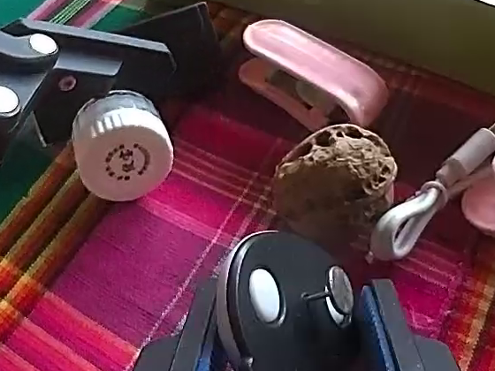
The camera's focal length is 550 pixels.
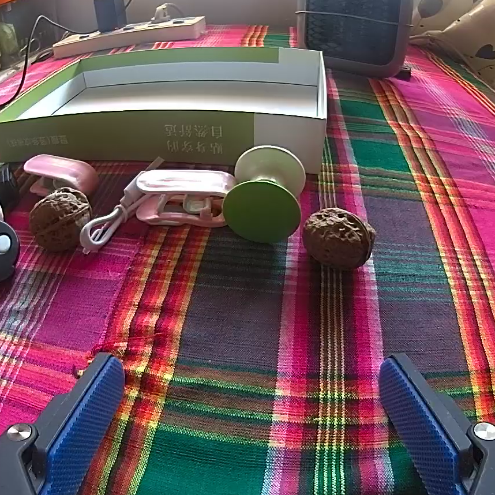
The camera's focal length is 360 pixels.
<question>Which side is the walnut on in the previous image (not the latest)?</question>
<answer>right</answer>
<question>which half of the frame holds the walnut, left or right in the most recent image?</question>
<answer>right</answer>
